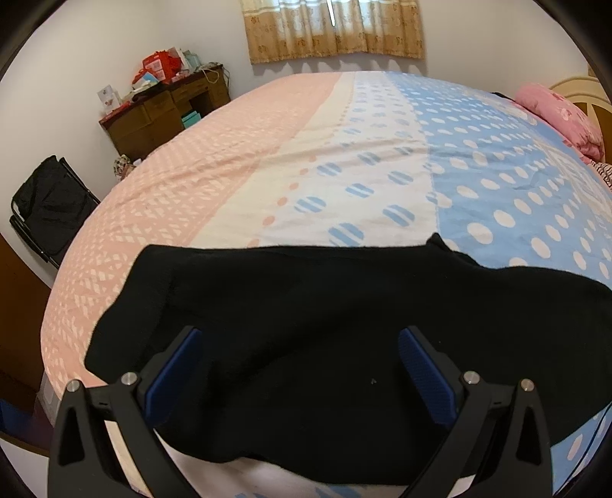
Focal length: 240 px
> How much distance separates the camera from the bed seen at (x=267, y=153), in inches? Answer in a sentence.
The bed seen at (x=267, y=153) sits about 12.6 in away.
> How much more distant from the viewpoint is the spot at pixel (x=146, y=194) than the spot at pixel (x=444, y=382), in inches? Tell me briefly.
Approximately 9.2 in.
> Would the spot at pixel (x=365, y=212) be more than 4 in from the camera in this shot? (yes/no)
Yes
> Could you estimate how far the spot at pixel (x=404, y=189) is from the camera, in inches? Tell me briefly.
9.1 in.
